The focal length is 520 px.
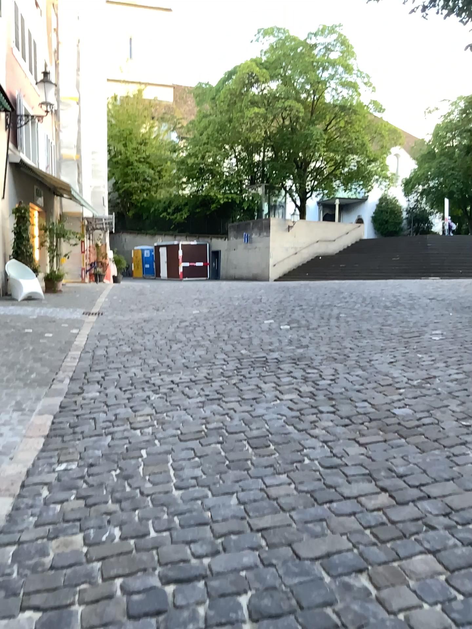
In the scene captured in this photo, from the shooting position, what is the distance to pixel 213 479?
2912 mm

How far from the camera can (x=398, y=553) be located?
219 cm

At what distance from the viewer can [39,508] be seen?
261cm

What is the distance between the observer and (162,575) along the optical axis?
208 cm

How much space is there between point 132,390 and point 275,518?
98.3 inches

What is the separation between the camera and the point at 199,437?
3543mm

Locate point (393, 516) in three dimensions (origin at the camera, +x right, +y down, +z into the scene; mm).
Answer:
(746, 983, 2475)

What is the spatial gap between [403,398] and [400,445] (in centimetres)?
99

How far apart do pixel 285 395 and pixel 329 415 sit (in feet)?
1.98

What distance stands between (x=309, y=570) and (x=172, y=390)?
108 inches

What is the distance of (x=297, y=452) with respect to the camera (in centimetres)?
324

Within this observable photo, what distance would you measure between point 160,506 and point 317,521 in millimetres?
783

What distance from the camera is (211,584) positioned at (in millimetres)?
2012

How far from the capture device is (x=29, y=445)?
347cm

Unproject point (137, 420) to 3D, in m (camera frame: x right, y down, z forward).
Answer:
(-0.73, 0.84, 3.91)

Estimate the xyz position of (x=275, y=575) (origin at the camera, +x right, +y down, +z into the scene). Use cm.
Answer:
(16, 105, 207)

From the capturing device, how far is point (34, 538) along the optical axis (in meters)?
2.34
